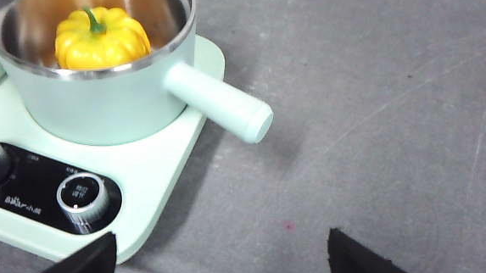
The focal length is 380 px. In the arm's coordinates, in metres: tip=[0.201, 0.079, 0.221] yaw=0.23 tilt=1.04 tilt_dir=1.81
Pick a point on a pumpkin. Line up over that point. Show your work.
Pumpkin: pixel (103, 36)
Spot straight below the gripper: below the picture
Error right in the picture ≈ -0.102 m
Error up in the picture ≈ 0.222 m
Picture right, in the arm's axes = (cos(yaw), sin(yaw)) = (cos(0.23), sin(0.23)) = (0.974, 0.228)
Picture up, in the arm's axes = (-sin(yaw), cos(yaw)) = (-0.228, 0.974)
Move = error right × picture right + error up × picture up = -0.102 × (0.974, 0.228) + 0.222 × (-0.228, 0.974) = (-0.150, 0.193) m
Target = tip + move = (0.201, 0.079) + (-0.150, 0.193) = (0.051, 0.272) m
Distance to move = √((-0.150)² + 0.193²) = 0.244 m
Lined up already (within 0.02 m)? 0.244 ≥ 0.02, so no
